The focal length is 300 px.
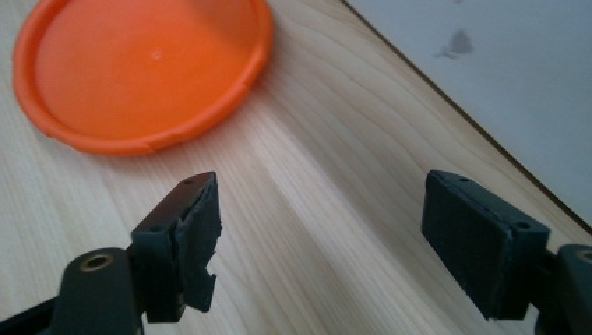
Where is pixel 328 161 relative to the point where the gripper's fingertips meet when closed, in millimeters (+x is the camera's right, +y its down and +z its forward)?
(9, -10, 51)

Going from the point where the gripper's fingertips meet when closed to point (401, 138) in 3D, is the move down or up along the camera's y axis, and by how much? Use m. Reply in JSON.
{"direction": "up", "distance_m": 0.022}

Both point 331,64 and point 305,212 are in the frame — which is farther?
point 331,64

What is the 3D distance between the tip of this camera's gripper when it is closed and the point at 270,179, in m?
0.05

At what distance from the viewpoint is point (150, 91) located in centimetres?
18.0

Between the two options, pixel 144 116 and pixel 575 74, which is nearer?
pixel 575 74

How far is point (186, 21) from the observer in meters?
0.20

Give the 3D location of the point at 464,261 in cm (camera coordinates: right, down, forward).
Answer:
(4.5, 2.5, 8.0)

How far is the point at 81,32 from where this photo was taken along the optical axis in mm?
196

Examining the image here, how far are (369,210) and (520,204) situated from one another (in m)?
0.07

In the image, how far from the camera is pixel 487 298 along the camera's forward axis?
0.07m

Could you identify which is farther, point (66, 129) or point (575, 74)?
point (66, 129)

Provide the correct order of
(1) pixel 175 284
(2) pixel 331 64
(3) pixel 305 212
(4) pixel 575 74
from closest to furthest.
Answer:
1. (1) pixel 175 284
2. (4) pixel 575 74
3. (3) pixel 305 212
4. (2) pixel 331 64

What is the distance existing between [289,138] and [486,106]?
0.334 ft

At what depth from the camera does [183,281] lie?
0.07m

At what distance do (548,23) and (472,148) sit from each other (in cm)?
6.8

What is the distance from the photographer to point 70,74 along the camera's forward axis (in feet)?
0.61

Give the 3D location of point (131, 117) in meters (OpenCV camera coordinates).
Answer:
(-0.094, -0.028, 0.173)

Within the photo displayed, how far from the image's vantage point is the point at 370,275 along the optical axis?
143 mm

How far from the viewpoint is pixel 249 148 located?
168mm

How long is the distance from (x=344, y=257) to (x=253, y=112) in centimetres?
9.4

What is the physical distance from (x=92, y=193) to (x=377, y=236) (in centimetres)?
15.3

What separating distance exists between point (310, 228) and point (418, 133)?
0.259 ft

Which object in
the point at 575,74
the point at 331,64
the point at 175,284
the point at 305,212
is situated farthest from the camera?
the point at 331,64

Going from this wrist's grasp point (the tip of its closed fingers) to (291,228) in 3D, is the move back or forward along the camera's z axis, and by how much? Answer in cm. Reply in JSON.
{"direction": "forward", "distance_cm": 4.0}

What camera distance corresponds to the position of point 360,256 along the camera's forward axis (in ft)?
0.48

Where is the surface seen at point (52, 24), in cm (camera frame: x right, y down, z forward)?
(-15.8, -9.3, 19.6)
